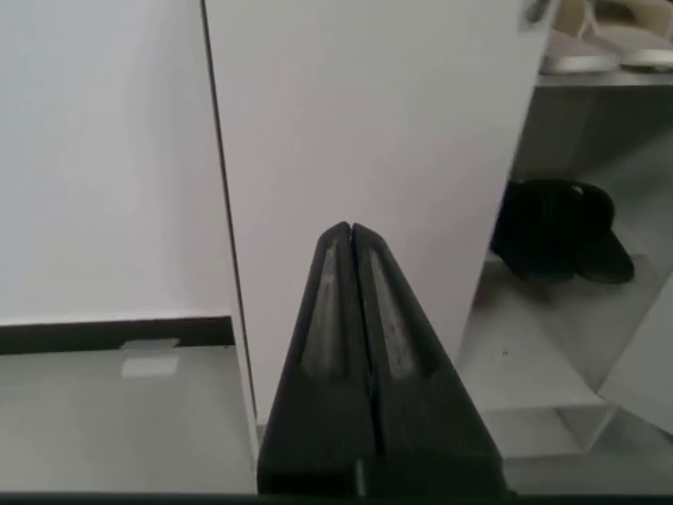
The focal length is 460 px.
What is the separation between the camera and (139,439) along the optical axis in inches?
28.06

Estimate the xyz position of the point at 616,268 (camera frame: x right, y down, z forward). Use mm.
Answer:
(319, 19, 532)

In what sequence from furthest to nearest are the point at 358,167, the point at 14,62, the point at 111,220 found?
1. the point at 111,220
2. the point at 14,62
3. the point at 358,167

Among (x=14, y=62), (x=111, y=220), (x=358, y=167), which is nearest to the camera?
(x=358, y=167)

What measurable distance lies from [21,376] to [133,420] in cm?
24.0

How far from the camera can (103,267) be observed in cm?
74.9

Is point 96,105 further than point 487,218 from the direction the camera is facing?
Yes

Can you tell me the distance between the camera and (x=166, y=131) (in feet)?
2.06

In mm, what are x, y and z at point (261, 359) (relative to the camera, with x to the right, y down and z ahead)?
(-90, 128, 540)

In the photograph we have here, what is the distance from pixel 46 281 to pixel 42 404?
8.35 inches

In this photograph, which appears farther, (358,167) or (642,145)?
(642,145)

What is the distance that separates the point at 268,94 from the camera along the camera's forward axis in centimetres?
36.1

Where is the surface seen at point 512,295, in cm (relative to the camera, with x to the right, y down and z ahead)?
(31.2, 7.6, 82.3)

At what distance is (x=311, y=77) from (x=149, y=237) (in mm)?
481

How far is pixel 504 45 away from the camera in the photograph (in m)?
0.36

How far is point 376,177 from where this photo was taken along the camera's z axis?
0.42 meters

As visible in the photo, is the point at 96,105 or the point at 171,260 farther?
the point at 171,260

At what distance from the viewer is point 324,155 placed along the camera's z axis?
39.9 cm

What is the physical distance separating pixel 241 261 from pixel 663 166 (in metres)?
0.51

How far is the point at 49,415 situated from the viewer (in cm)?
73.3

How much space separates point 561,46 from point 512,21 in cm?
11.1

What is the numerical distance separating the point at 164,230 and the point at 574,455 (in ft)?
2.47

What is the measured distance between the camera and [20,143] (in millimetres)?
610
